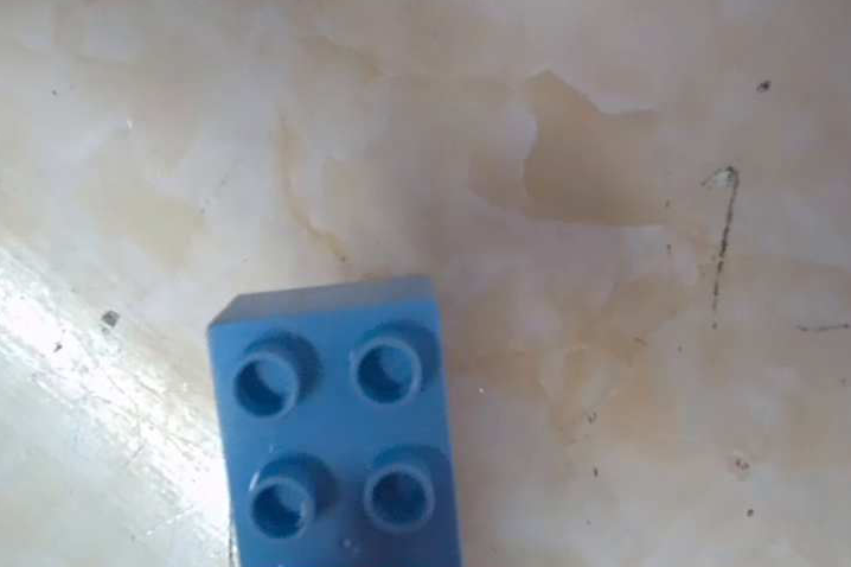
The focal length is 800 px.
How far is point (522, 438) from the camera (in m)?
0.192
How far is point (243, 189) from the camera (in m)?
0.182
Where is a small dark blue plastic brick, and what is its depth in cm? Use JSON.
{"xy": [328, 357], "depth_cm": 11.0}
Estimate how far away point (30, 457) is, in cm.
19.0
